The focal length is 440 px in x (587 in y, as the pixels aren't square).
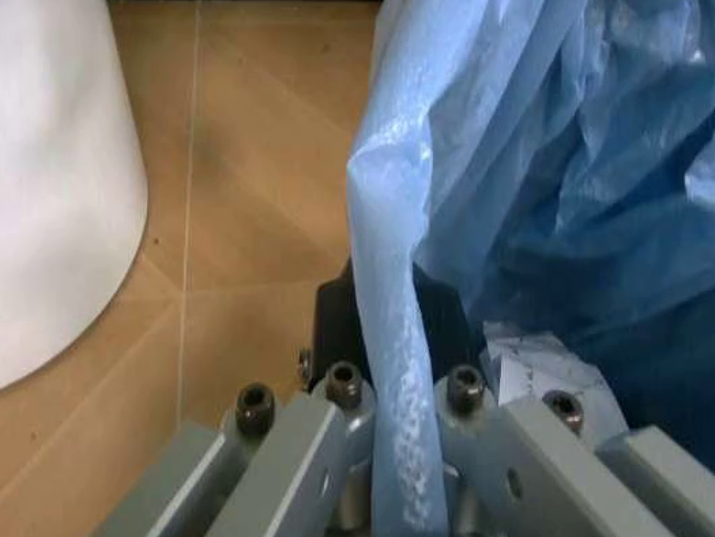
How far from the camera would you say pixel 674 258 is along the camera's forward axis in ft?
0.653

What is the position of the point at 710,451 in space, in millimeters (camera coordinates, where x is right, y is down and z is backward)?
(162, 63, -205)

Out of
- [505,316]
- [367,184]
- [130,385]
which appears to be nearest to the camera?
[367,184]

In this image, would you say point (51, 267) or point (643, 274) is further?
point (51, 267)

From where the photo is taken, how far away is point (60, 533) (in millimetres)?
379

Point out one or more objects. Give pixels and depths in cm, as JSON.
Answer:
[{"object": "crinkled light blue bag", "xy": [564, 146], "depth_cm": 19.4}]

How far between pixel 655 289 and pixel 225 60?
0.632 m

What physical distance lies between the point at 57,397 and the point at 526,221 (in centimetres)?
45.1

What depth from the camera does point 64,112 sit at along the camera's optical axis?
342 mm

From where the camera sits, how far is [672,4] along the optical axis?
15.3 centimetres

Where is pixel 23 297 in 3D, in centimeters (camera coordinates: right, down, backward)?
(-29.4, 1.9, -37.5)

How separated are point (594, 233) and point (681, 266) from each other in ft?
0.118

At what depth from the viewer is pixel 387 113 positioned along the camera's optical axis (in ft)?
0.284

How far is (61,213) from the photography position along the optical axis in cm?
37.1

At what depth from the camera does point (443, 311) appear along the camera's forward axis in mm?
117

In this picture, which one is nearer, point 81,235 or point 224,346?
point 81,235

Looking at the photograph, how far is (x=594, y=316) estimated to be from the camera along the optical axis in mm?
238

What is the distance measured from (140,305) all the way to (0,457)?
0.531 feet
